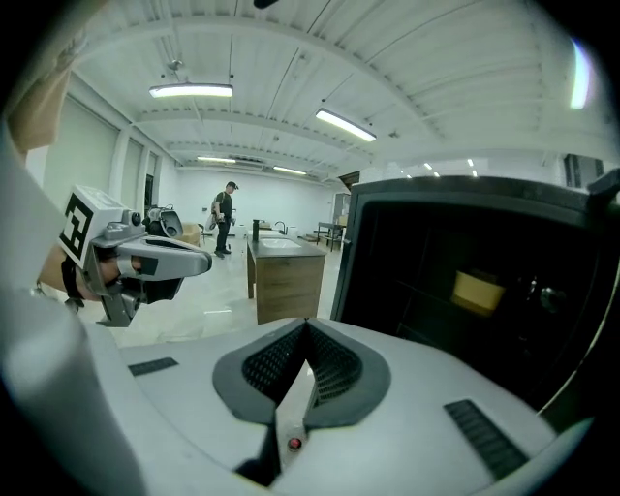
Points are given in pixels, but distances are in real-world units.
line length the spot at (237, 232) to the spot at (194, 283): 3.91 m.
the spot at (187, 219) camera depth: 4.41 m.
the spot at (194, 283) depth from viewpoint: 1.68 m.
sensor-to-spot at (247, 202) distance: 5.09 m.
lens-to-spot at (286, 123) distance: 2.45 m.
